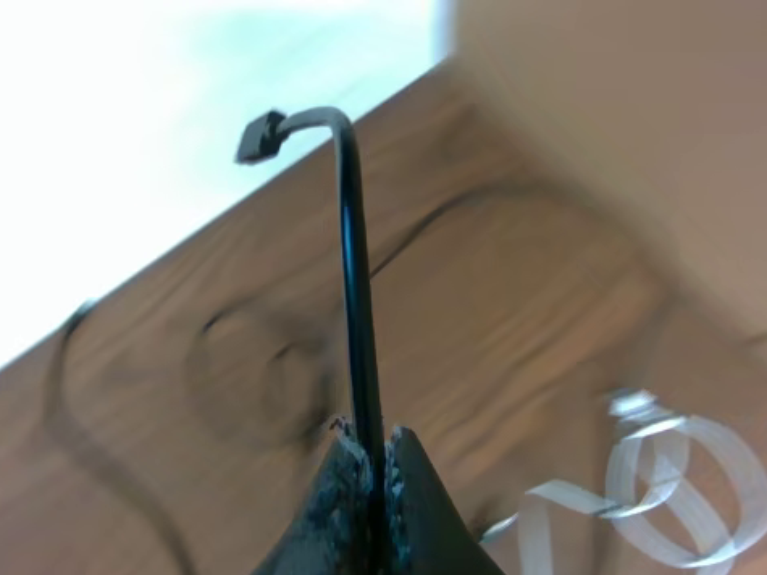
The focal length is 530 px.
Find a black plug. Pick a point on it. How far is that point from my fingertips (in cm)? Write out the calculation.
Where the fingertips would meet: at (363, 480), depth ≈ 9.5 cm
Black plug: at (257, 147), depth ≈ 50.2 cm
Forward = object depth - fingertip depth = 50.2 - 9.5 = 40.7 cm
Right of the fingertips ≈ -10.3 cm
Down from the fingertips ≈ -16.9 cm
Straight-line distance = √(forward² + right² + down²) = √(40.7² + (-10.3)² + (-16.9)²) = 45.3 cm
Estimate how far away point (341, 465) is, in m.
0.078
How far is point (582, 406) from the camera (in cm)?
44.1
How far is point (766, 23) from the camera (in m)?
0.276
